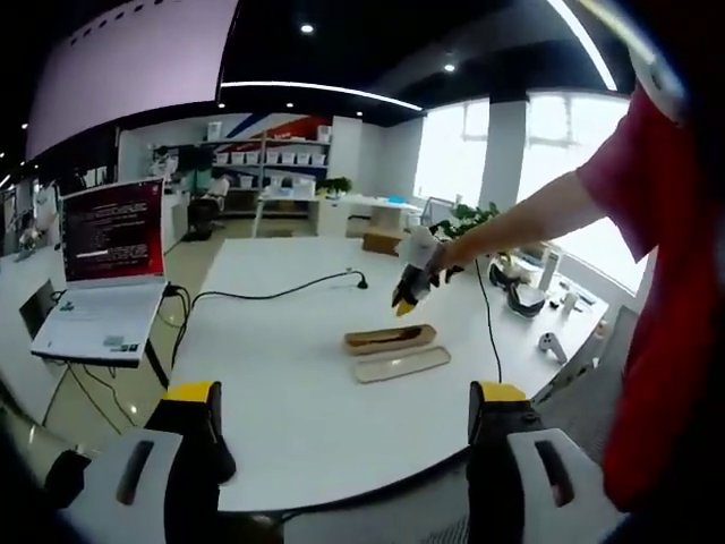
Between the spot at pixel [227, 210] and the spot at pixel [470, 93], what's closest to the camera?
the spot at pixel [470, 93]
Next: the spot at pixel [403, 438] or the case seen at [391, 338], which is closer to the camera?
the spot at pixel [403, 438]
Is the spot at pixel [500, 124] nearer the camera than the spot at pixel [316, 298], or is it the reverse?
the spot at pixel [316, 298]
